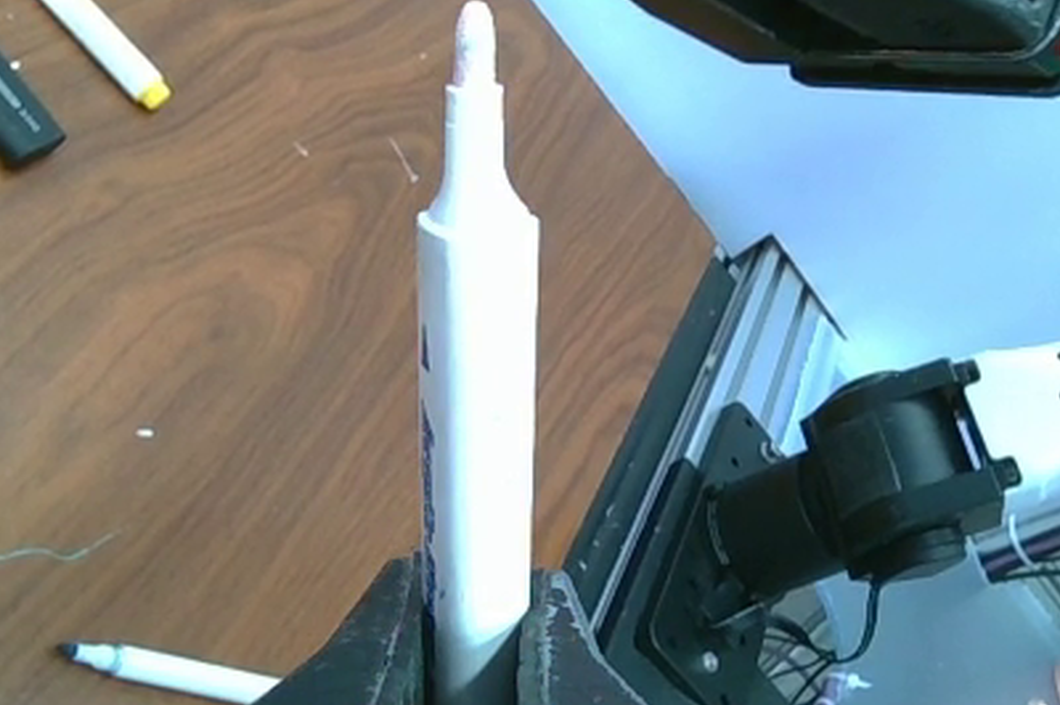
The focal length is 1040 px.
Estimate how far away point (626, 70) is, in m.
0.728
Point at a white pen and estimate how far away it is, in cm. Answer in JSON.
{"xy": [475, 226], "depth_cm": 9.9}
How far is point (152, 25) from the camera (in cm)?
41.1
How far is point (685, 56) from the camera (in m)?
0.707
